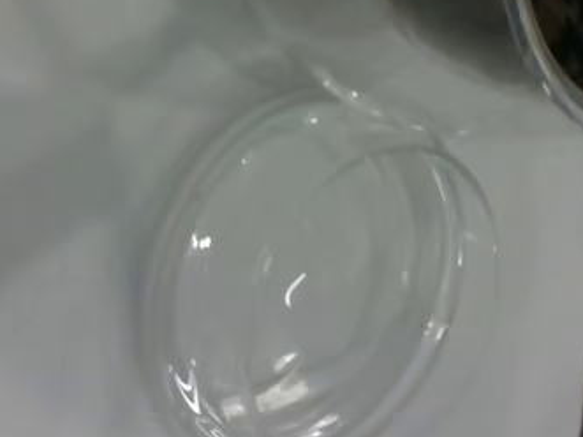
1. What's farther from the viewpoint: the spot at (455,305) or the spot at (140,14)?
the spot at (455,305)
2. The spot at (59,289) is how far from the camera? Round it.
21 centimeters
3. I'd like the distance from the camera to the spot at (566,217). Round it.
31 centimeters
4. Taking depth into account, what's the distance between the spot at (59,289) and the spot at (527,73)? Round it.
10 centimeters
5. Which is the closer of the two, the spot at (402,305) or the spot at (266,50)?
the spot at (266,50)
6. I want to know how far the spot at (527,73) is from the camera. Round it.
17 centimeters
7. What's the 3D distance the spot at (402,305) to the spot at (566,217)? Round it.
7 centimeters
